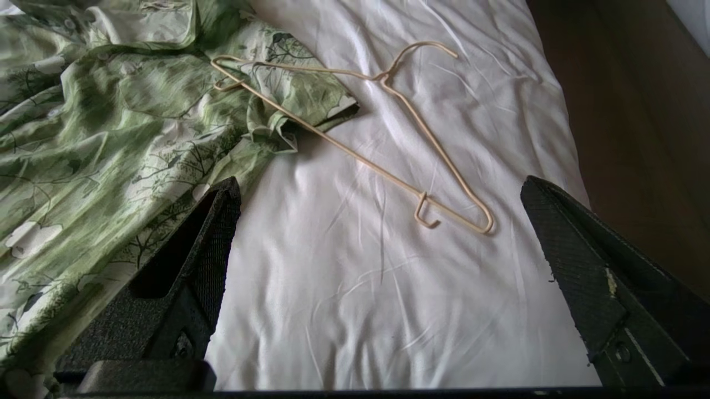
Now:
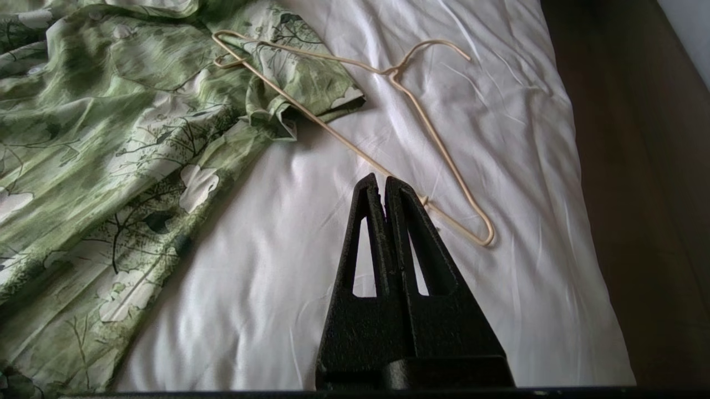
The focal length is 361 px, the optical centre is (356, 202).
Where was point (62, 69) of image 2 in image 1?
[78, 108]
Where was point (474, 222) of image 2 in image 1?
[473, 212]
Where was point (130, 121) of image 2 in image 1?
[142, 150]
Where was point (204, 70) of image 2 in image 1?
[206, 94]
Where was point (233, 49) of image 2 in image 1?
[231, 72]
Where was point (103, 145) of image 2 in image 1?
[120, 174]
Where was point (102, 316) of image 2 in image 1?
hidden
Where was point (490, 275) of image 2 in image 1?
[493, 261]
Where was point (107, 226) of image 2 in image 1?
[130, 248]
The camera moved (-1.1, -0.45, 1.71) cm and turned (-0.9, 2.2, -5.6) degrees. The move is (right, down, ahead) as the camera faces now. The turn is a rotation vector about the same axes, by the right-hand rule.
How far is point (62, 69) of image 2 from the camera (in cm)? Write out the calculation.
Same point in image 1: (78, 108)
Lens distortion: small
Corrected for the turn = (78, 108) rotated by (0.9, -2.2, 5.6) degrees = (65, 71)
Disparity in x = 65 - 62 = 3 px, too small to triangulate
Depth by eye ~ 37.8 cm
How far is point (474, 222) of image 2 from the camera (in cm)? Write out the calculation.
Same point in image 1: (473, 212)
Lens distortion: small
Corrected for the turn = (473, 212) rotated by (0.9, -2.2, 5.6) degrees = (457, 217)
Disparity in x = 457 - 474 = -17 px
Pixels from centre = 457 - 356 = 101 px
Depth = (focal length * move right - pixels from centre * move ahead) / disparity = (361 * (-1.1) - 101 * 1.71) / (-17) = (-397.1 - 172.71) / (-17) = -569.81 / (-17) = 33.5 cm
